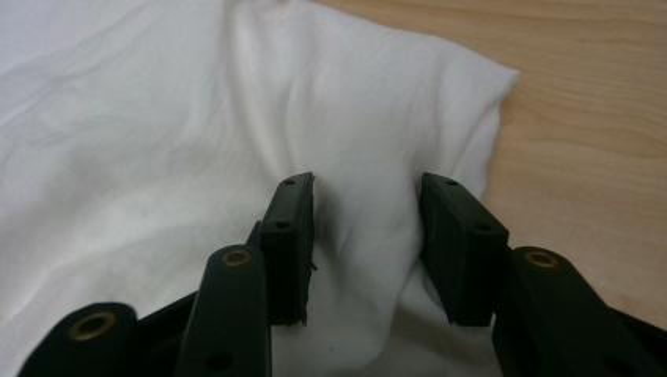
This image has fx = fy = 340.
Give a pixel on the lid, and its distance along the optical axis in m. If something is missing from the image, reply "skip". skip
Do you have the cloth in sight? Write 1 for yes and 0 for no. 1
